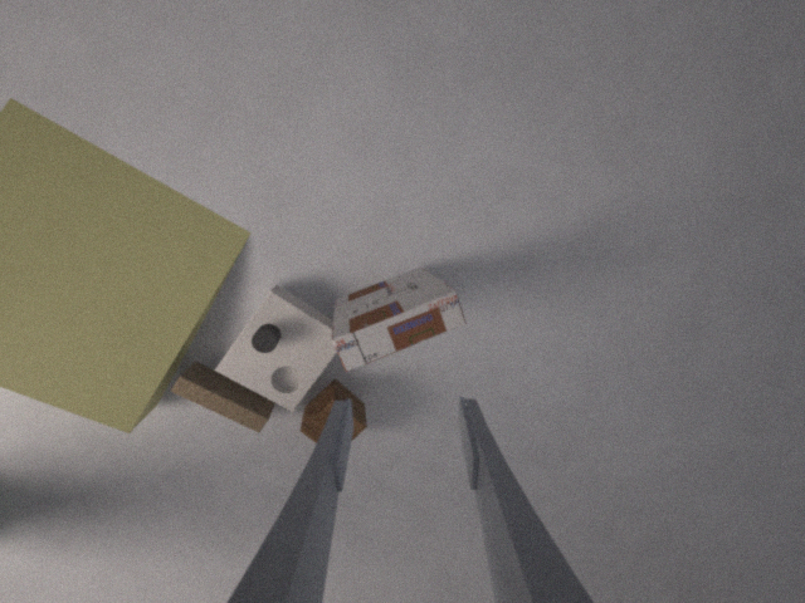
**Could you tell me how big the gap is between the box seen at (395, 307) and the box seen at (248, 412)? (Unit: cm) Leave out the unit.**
9.1

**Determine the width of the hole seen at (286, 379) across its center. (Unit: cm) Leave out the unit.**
2.3

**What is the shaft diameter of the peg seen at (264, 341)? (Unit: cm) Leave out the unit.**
1.7

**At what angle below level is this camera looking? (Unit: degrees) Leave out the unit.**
73

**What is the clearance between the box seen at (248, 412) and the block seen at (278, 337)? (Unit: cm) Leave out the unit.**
1.2

